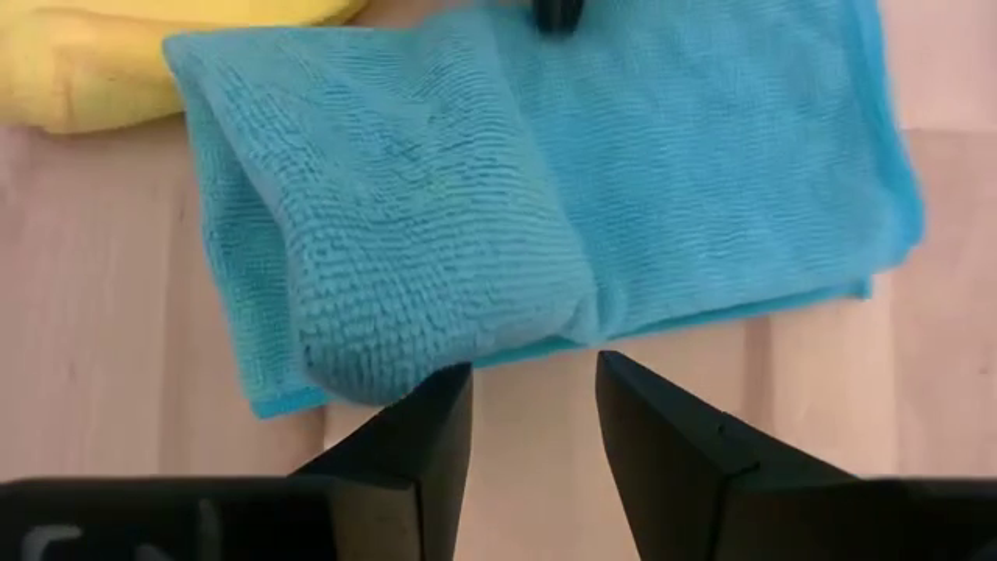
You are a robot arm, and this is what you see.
Q1. Comparing the gripper with the blue towel @ x=496, y=194, is the gripper the one farther to the right?
A1. Yes

Q2. i want the yellow towel @ x=84, y=75 where the blue towel @ x=496, y=194 is. how far left/right, up/down and forward/back in camera terms? Answer in metres.
A2. 0.116 metres right / 0.037 metres down / 0.021 metres back

